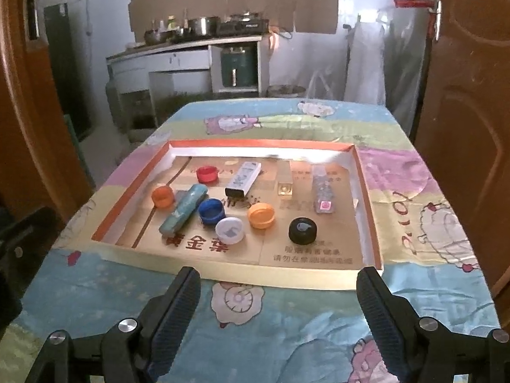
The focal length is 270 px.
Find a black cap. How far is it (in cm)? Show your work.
Position in the image: (303, 228)
Edges: (288, 231), (316, 231)
Span in pixels = 316 − 288 = 28 px
Physical span ≈ 2.9 cm
Depth = focal length × physical span ÷ span in pixels = 270 × 2.9 ÷ 28 = 28.0 cm
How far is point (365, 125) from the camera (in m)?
0.523
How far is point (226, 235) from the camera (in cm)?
27.5
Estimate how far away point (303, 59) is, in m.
1.875
